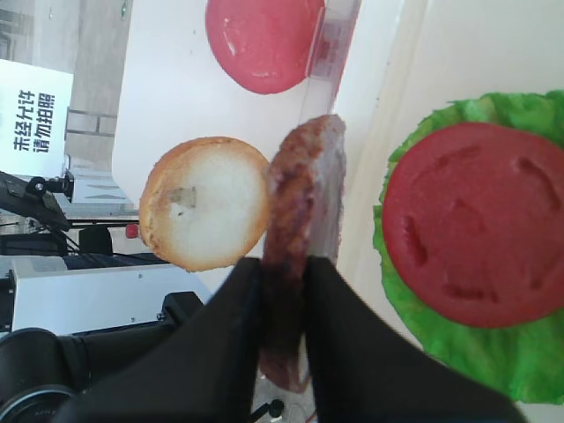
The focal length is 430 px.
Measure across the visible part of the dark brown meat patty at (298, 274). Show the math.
Physical size ≈ 7.9 cm
Edge pixels: (289, 390), (311, 119)
Size in pixels = sqrt((311 - 289)^2 + (390 - 119)^2) = 272 px
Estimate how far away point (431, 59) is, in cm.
22.2
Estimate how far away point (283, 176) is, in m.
0.111
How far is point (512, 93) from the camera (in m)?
0.169
